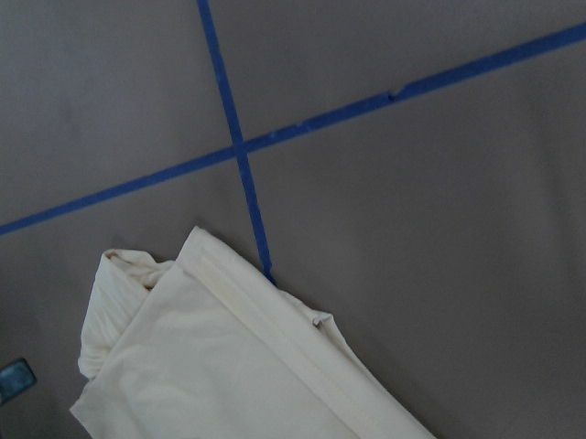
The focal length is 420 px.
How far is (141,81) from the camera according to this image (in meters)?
0.38

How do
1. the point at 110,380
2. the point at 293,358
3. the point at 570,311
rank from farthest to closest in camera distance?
1. the point at 110,380
2. the point at 293,358
3. the point at 570,311

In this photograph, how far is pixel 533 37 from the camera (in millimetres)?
265

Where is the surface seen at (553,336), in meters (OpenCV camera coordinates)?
(0.168, 0.077, 0.274)

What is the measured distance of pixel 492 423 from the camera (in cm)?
29.1

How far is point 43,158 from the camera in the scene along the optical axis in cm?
43.8

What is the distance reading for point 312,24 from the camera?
318mm

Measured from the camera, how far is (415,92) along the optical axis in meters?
0.29

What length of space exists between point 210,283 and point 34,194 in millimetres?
237

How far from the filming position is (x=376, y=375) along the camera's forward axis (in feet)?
1.05

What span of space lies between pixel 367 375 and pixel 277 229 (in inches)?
5.22

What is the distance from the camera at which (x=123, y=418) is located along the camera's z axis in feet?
1.36

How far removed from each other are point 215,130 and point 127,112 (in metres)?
0.10

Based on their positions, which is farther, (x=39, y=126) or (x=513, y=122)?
(x=39, y=126)

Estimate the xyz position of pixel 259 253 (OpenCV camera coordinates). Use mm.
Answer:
(-29, 30, 352)

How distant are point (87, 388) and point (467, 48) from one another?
45.2cm

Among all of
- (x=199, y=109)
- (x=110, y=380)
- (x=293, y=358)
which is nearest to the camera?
(x=293, y=358)

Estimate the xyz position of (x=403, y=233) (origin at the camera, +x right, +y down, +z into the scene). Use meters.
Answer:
(0.079, 0.011, 0.305)

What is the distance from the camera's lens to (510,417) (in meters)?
0.29

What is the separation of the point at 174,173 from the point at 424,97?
0.716 ft

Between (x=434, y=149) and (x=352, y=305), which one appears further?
(x=352, y=305)

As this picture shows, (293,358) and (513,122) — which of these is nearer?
(513,122)

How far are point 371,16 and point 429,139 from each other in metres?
0.10
